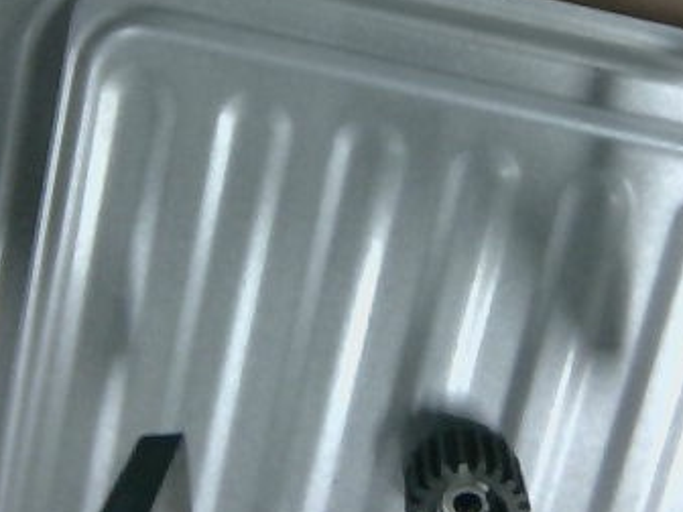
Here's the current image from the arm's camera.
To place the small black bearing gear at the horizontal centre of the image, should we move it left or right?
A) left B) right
A

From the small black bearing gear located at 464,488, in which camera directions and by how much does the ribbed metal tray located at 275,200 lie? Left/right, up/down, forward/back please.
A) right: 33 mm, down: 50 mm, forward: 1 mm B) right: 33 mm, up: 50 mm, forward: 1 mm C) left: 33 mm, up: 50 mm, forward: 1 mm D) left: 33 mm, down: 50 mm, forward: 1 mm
C

